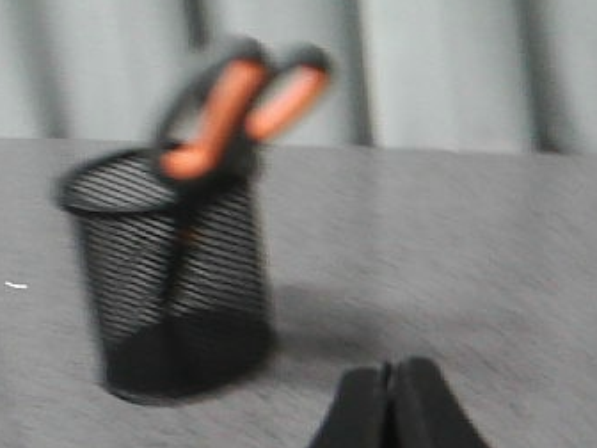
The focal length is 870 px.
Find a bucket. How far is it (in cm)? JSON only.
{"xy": [173, 281], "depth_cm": 36.4}
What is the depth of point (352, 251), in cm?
51.9
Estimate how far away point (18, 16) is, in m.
0.767
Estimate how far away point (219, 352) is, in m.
0.386
